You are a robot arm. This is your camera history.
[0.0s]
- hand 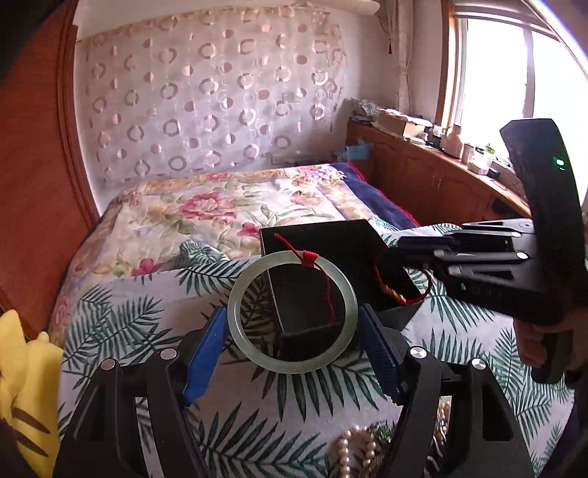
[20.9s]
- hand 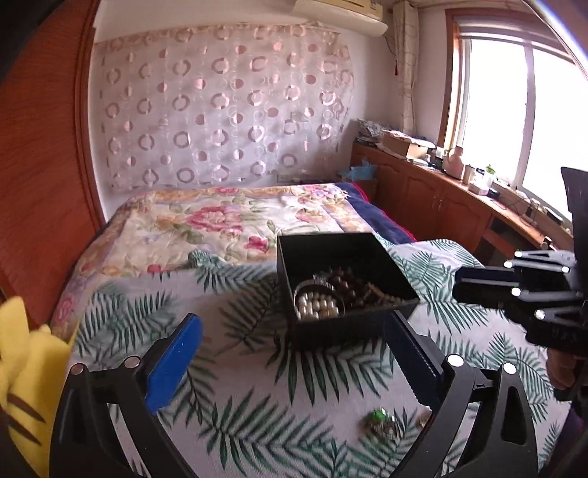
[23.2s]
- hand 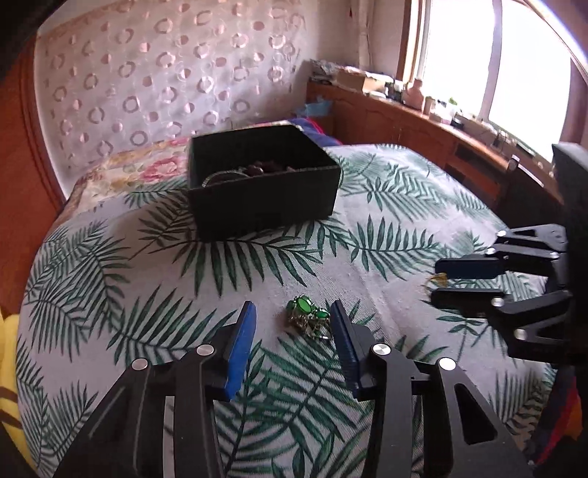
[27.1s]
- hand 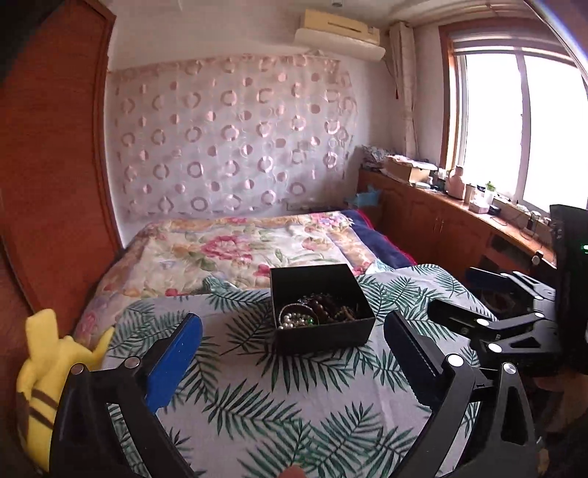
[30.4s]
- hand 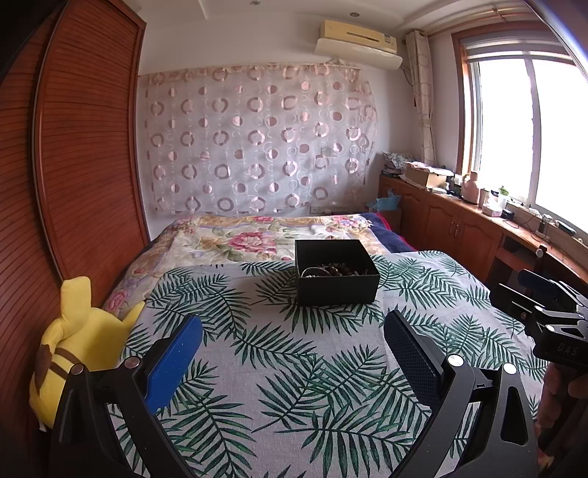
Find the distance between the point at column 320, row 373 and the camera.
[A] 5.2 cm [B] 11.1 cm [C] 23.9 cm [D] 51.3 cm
[C] 23.9 cm
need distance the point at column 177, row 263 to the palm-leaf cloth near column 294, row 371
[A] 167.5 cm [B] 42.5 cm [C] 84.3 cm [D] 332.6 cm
[C] 84.3 cm
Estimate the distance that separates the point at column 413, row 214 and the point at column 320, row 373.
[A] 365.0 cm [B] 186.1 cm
[B] 186.1 cm
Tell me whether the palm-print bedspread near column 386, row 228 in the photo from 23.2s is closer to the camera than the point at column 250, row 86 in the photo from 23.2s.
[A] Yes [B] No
[A] Yes
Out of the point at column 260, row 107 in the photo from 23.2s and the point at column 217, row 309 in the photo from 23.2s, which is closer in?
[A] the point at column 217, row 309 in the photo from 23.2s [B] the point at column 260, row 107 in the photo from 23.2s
[A] the point at column 217, row 309 in the photo from 23.2s
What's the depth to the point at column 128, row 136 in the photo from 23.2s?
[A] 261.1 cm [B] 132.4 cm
[B] 132.4 cm
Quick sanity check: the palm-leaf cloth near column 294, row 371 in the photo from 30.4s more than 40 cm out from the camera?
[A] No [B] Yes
[A] No
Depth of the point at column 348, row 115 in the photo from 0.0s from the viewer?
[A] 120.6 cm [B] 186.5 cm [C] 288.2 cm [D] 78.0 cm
[B] 186.5 cm
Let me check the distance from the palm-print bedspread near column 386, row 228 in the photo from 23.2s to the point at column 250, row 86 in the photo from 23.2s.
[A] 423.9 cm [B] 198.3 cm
[B] 198.3 cm
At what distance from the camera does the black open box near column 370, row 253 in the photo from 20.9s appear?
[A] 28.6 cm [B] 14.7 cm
[A] 28.6 cm
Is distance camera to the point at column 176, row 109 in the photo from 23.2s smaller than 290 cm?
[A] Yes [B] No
[A] Yes
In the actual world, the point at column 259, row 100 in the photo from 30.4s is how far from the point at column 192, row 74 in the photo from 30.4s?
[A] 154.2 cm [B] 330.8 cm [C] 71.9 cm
[C] 71.9 cm
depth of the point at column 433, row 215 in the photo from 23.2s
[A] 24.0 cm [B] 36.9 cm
[A] 24.0 cm
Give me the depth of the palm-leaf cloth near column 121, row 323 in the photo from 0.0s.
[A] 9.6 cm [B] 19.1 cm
[B] 19.1 cm
